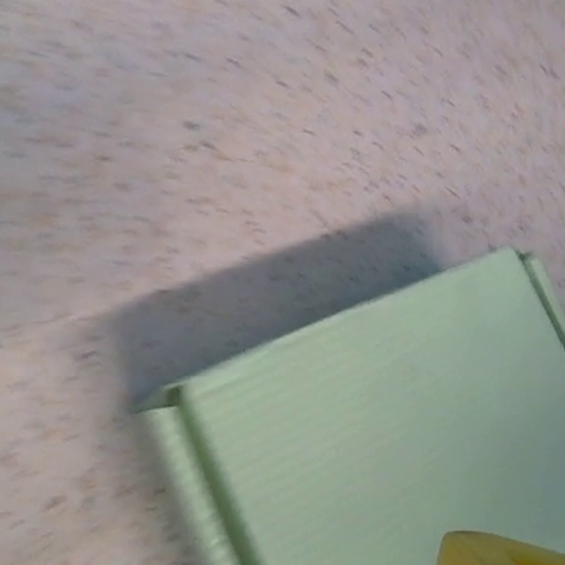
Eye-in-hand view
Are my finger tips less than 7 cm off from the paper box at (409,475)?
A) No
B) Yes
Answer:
A
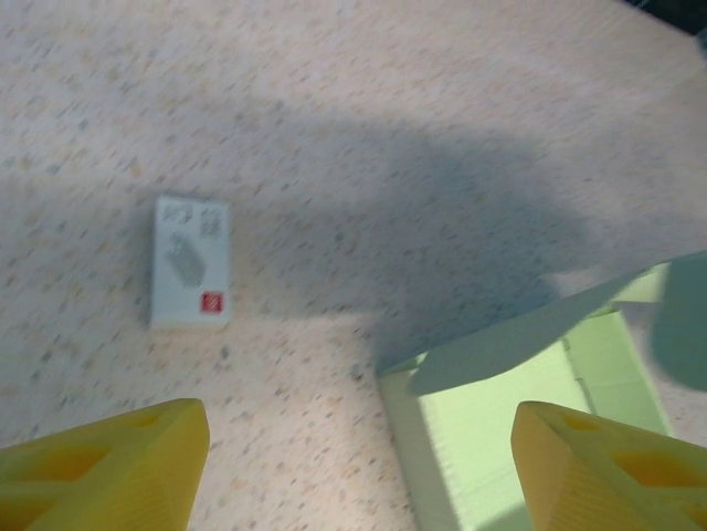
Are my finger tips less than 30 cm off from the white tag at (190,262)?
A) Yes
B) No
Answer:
A
